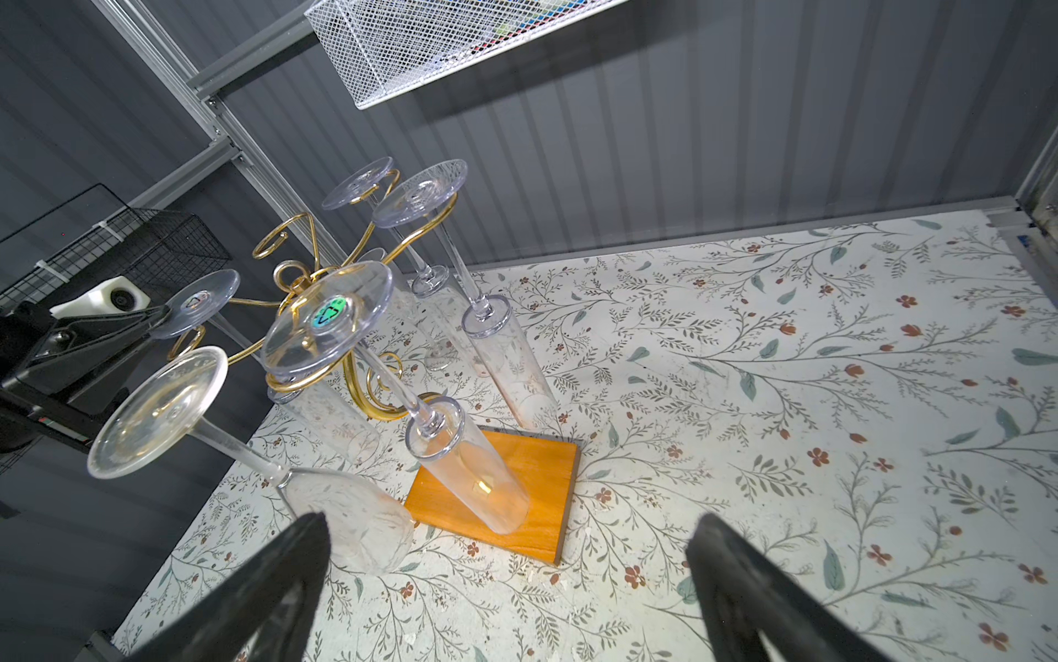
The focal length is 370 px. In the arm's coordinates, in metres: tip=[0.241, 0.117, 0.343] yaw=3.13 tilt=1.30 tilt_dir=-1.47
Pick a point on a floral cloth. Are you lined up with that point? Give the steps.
Floral cloth: pixel (810, 384)
Where the gripper would land if lowered straight down: below the picture
Error right in the picture ≈ 0.226 m
Error up in the picture ≈ 0.213 m
Picture right, in the arm's axes = (cos(yaw), sin(yaw)) = (cos(3.13), sin(3.13)) = (-1.000, 0.012)
Picture up, in the arm's axes = (-sin(yaw), cos(yaw)) = (-0.012, -1.000)
Move = error right × picture right + error up × picture up = 0.226 × (-1.000, 0.012) + 0.213 × (-0.012, -1.000) = (-0.229, -0.210) m
Target = tip + move = (0.241, 0.117) + (-0.229, -0.210) = (0.012, -0.093) m
Distance to move = √((-0.229)² + (-0.210)²) = 0.311 m
Lined up (within 0.02 m)? 0.311 ≥ 0.02, so no
